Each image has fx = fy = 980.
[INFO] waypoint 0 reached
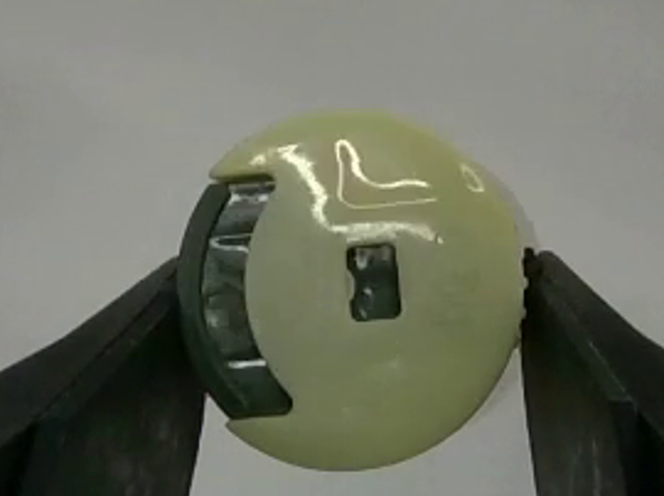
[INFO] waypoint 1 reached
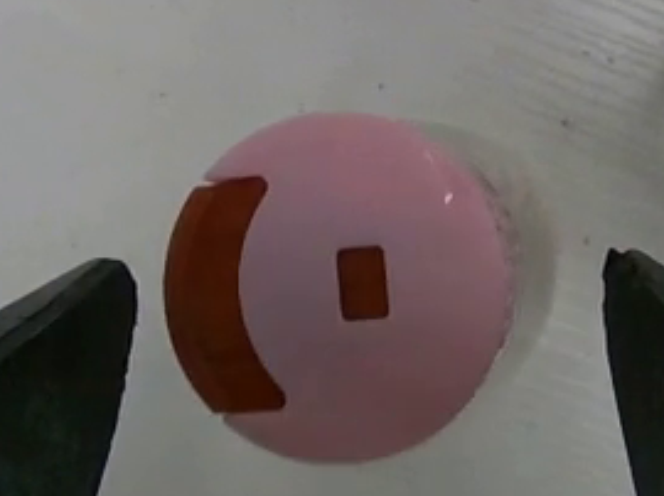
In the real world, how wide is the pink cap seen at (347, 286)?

About 4.6 cm, judging by the image.

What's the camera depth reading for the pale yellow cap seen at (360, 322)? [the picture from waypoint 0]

12.5 cm or so.

